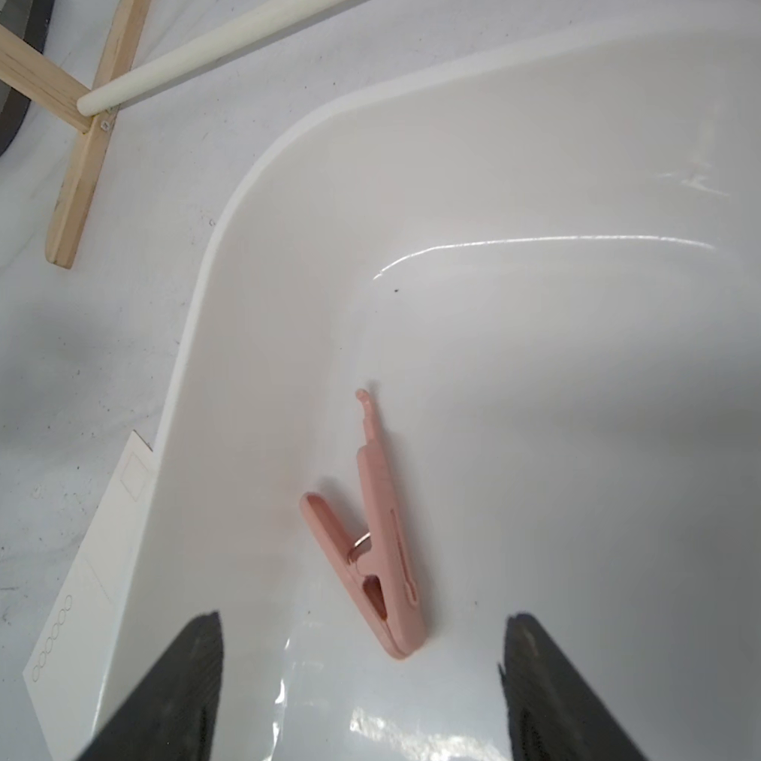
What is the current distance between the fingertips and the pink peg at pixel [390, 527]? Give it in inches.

About 2.6 inches.

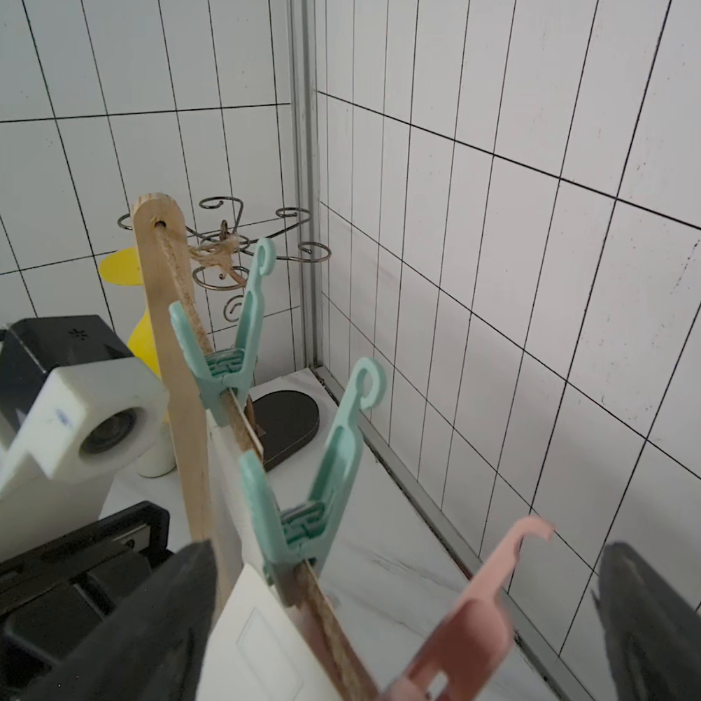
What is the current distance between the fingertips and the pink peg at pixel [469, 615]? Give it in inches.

About 0.6 inches.

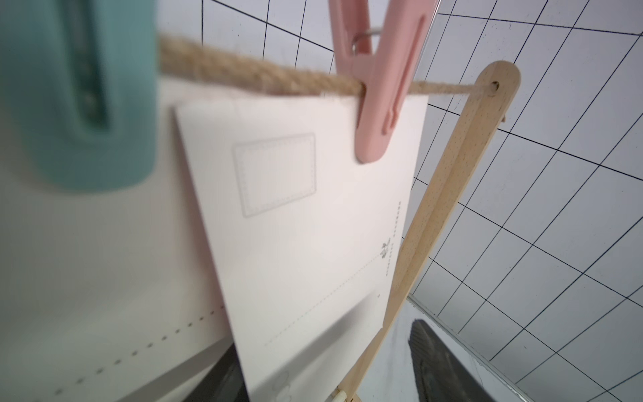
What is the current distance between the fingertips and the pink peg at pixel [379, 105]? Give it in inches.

About 3.3 inches.

